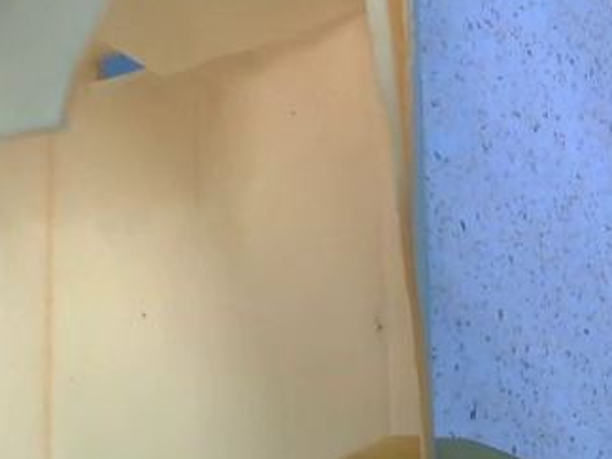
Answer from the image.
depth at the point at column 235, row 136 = 13.7 centimeters
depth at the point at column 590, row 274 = 33.4 centimeters
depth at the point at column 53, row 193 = 15.7 centimeters
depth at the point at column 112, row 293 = 15.1 centimeters
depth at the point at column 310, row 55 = 12.6 centimeters
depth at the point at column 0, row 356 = 15.7 centimeters
